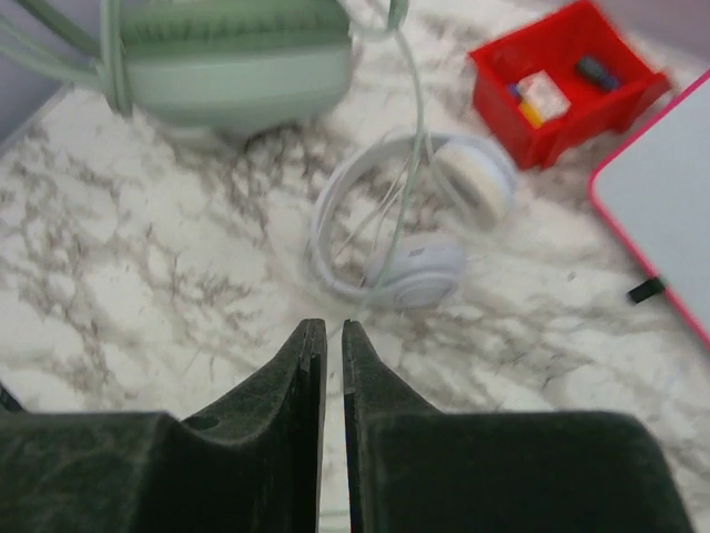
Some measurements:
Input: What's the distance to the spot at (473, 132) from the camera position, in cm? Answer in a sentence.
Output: In camera coordinates, the spot at (473, 132) has a depth of 53.0 cm.
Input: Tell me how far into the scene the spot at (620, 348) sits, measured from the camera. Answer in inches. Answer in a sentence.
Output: The spot at (620, 348) is at a depth of 16.9 in.
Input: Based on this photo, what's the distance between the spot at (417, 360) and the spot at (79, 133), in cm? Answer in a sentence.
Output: distance from the spot at (417, 360) to the spot at (79, 133) is roughly 50.3 cm
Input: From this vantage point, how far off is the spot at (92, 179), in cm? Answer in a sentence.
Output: The spot at (92, 179) has a depth from the camera of 57.2 cm.
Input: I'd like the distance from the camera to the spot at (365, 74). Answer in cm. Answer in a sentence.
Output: Seen from the camera, the spot at (365, 74) lies at a depth of 57.8 cm.
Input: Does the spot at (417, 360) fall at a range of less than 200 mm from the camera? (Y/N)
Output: N.
